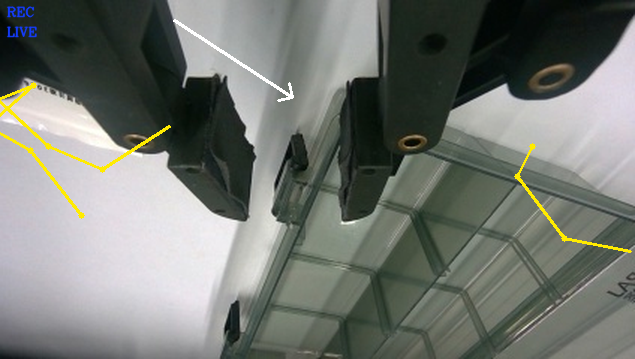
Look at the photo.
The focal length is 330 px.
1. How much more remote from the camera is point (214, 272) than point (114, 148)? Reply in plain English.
Approximately 49 mm.
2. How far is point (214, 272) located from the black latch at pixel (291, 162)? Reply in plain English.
roughly 107 mm
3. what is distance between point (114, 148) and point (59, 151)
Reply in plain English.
About 25 mm.
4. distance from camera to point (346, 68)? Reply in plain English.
Around 126 mm.
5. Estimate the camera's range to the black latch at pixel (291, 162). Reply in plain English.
Roughly 121 mm from the viewpoint.
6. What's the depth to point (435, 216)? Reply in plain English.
Around 153 mm.
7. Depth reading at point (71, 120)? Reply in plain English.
Depth: 133 mm.
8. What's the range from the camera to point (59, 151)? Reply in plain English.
Somewhere near 142 mm.
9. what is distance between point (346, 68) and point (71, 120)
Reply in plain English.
Estimated: 115 mm.
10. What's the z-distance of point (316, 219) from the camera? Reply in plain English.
Approximately 169 mm.
